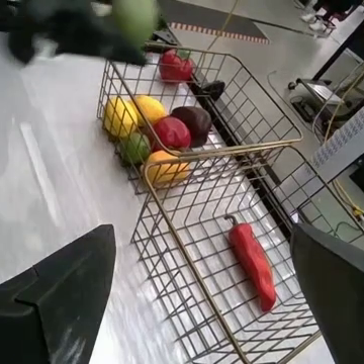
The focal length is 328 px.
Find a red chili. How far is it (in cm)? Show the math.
Location: (252, 262)
Endpoints: (241, 266), (265, 254)
Apparent size = √((265 − 241)² + (266 − 254)²) = 27 px
Real size ≈ 3.9 cm
Depth = focal length × real size ÷ apparent size = 328 × 3.9 ÷ 27 = 47.4 cm
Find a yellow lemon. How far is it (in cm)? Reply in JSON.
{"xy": [118, 114], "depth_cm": 50.5}
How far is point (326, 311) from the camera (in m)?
0.09
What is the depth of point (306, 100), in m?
3.27
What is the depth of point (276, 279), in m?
0.50
